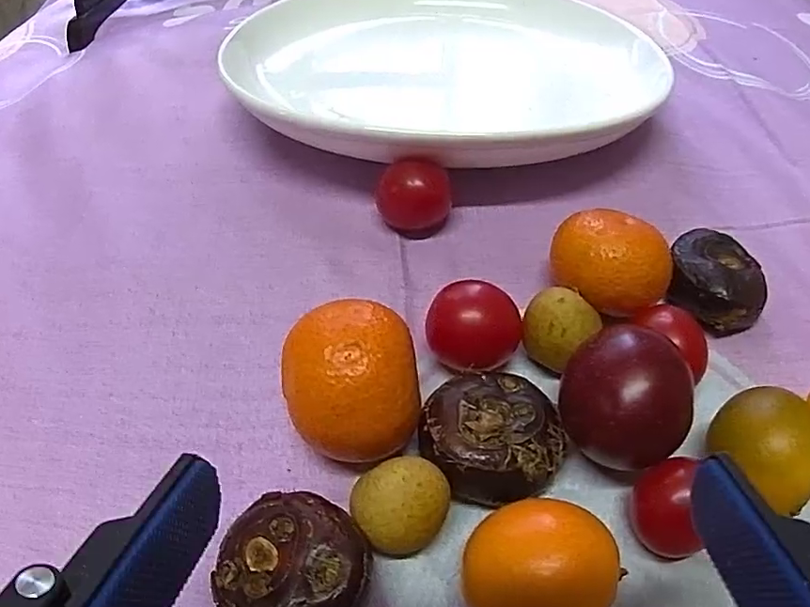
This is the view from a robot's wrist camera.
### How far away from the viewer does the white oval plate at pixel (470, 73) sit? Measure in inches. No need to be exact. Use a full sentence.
Relative to the camera, the white oval plate at pixel (470, 73) sits at a depth of 13 in.

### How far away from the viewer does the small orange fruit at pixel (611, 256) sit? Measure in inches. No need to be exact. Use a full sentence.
Relative to the camera, the small orange fruit at pixel (611, 256) sits at a depth of 8 in.

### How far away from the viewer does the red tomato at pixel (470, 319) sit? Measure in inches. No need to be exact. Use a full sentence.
Relative to the camera, the red tomato at pixel (470, 319) sits at a depth of 7 in.

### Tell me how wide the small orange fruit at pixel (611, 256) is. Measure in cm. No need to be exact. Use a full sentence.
From the image, the width of the small orange fruit at pixel (611, 256) is estimated at 4 cm.

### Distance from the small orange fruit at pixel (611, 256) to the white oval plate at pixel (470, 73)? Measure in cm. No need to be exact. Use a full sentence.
The white oval plate at pixel (470, 73) and the small orange fruit at pixel (611, 256) sit about 19 cm from each other.

